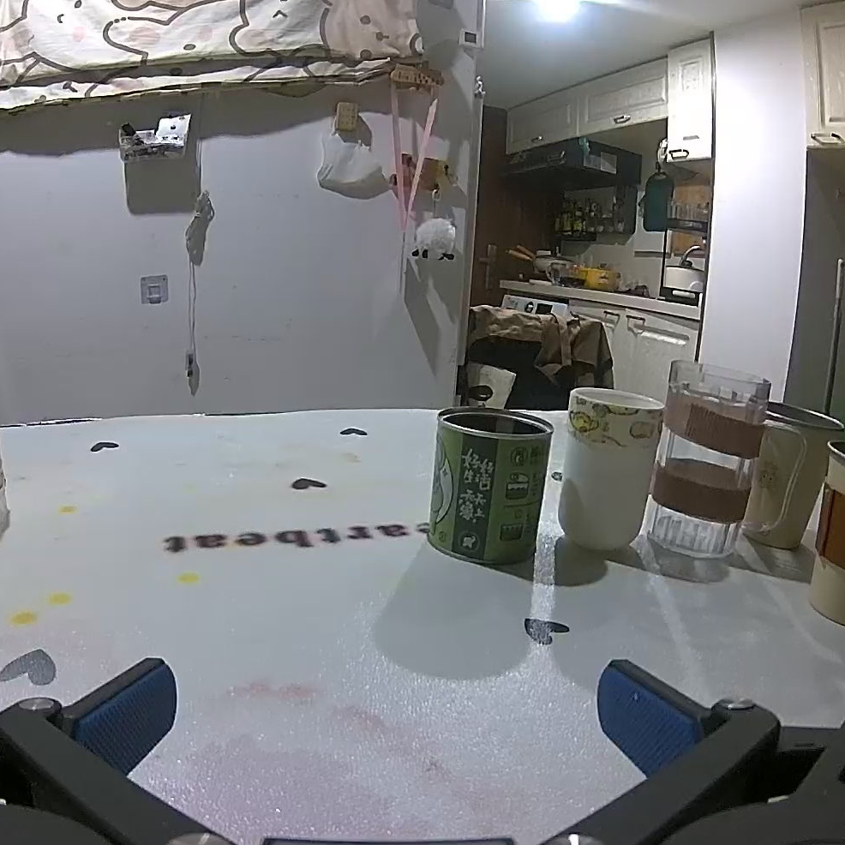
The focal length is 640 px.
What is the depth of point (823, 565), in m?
0.333
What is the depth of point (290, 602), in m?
0.332
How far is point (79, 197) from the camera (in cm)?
103.2
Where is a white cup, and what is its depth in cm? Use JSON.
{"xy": [614, 429], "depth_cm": 37.4}
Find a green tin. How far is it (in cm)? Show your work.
Pixel: (490, 468)
Edges: (433, 481), (543, 491)
Size in the image = √((543 − 433)² + (491 − 481)²) = 110 px
Actual size ≈ 6.8 cm
Depth = focal length × actual size / size in the image = 640 × 6.8 / 110 = 39.6 cm
